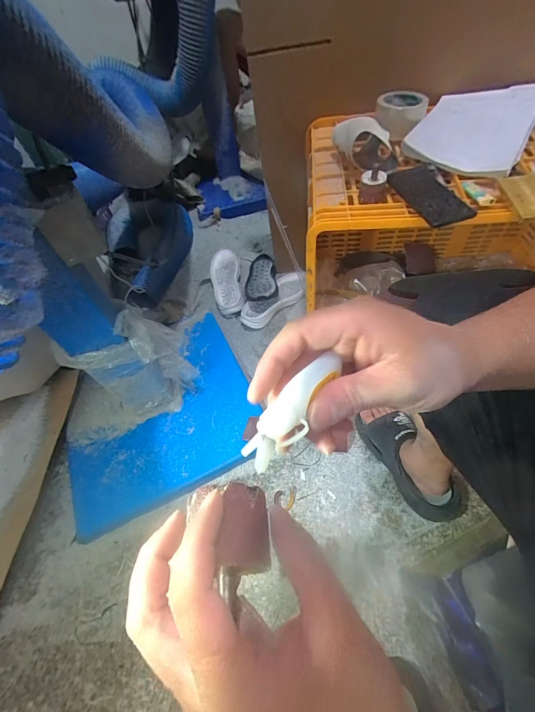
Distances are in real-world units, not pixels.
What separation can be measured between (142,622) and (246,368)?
822mm

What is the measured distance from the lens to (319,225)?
1.806 ft

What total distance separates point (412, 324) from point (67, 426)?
3.183 feet

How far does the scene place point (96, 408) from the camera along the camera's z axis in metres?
0.899

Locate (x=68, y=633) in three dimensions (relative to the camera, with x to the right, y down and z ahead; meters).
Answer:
(-0.407, 0.570, 0.663)

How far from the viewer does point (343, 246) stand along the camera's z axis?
105.4cm

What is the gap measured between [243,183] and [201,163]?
21.3 cm

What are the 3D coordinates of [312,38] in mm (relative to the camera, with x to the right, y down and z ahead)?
(87, -612, 623)

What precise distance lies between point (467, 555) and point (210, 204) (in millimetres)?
1428

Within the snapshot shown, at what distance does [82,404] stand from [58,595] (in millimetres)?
441

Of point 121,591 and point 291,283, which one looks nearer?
point 121,591

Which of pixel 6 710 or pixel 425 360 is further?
pixel 6 710

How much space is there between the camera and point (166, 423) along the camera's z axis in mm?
846

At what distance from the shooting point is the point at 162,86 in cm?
113.5

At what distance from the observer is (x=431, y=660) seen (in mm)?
579

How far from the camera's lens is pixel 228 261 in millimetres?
1159

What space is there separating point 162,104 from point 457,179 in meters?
1.148

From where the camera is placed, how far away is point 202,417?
84.1 centimetres

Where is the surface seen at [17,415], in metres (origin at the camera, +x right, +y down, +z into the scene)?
(-0.697, 0.166, 0.902)

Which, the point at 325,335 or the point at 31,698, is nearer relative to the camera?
the point at 325,335

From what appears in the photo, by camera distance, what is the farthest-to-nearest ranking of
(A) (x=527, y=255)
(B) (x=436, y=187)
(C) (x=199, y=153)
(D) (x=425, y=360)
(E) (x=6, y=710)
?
(C) (x=199, y=153)
(A) (x=527, y=255)
(E) (x=6, y=710)
(B) (x=436, y=187)
(D) (x=425, y=360)

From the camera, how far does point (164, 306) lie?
110.7 cm

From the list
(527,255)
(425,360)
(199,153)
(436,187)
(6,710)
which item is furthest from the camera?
(199,153)
